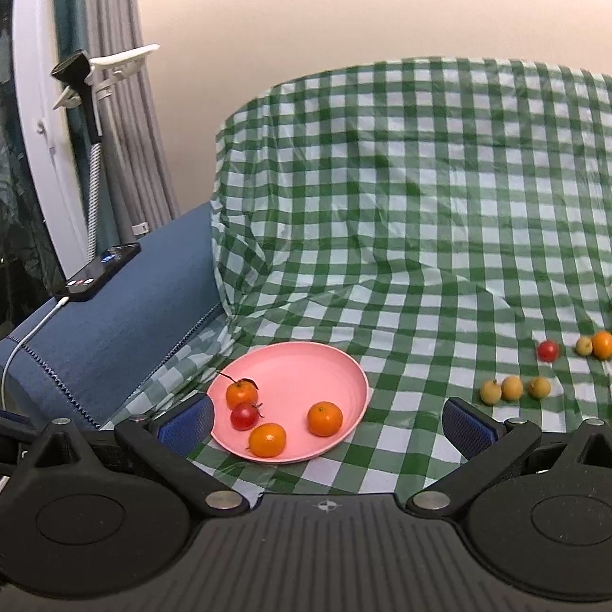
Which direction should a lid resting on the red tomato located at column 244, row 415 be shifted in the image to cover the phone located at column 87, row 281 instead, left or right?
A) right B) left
B)
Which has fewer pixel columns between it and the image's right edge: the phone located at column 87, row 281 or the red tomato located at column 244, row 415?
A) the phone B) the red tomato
B)
